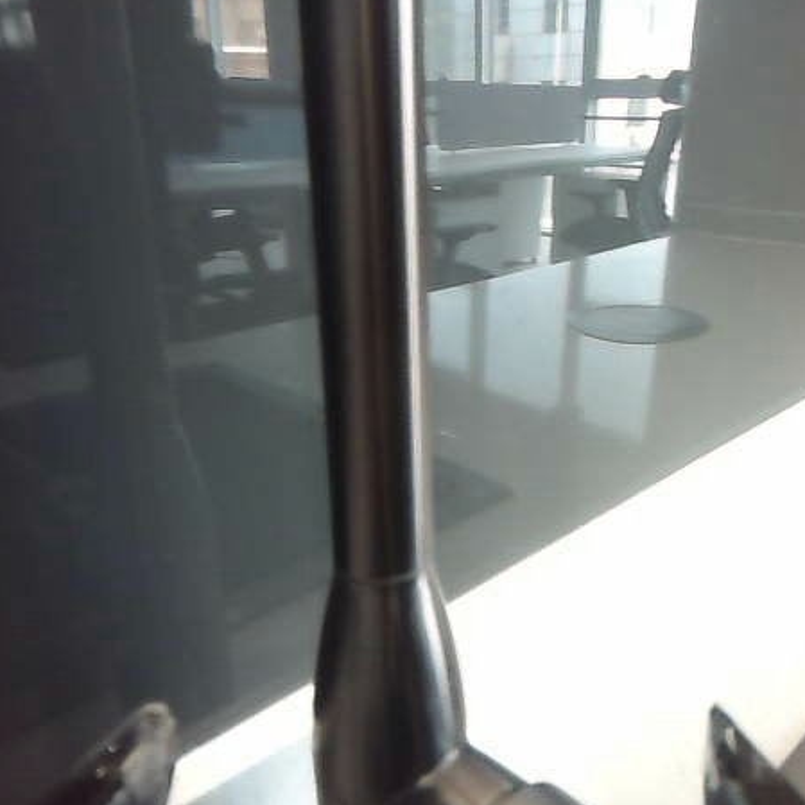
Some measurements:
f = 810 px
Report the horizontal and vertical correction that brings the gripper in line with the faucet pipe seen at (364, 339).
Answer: 23 mm to the left, 9 mm up
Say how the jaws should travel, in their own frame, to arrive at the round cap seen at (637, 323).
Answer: 68 mm to the right, 78 mm down, 311 mm forward
